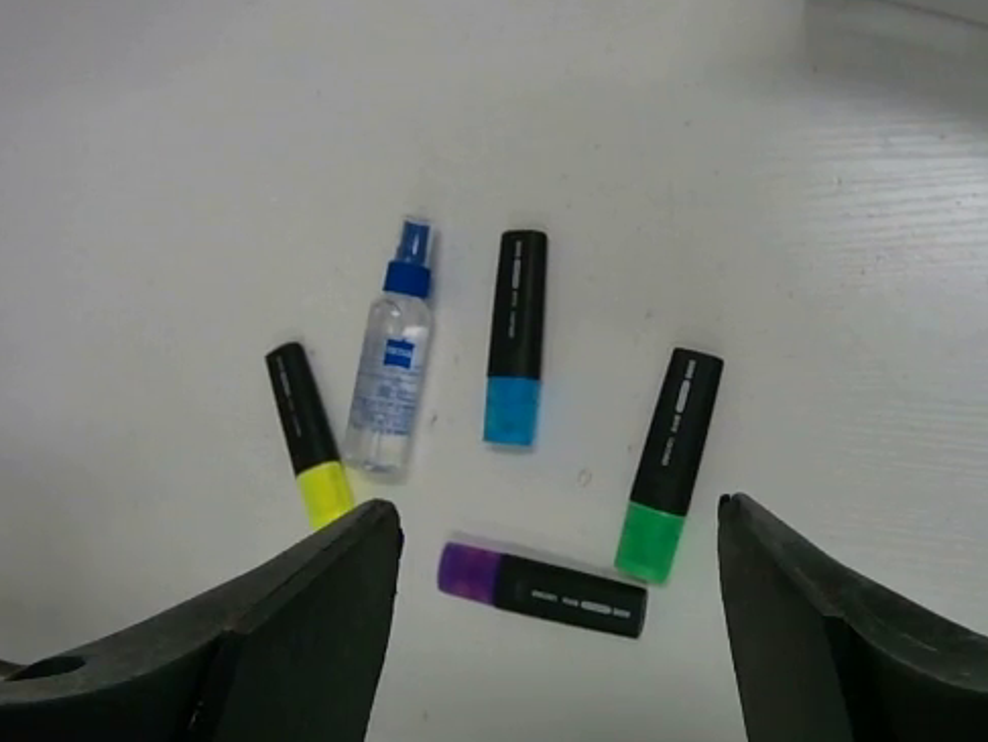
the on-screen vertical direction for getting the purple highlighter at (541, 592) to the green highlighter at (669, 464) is up
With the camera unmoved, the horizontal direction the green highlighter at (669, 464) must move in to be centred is left.
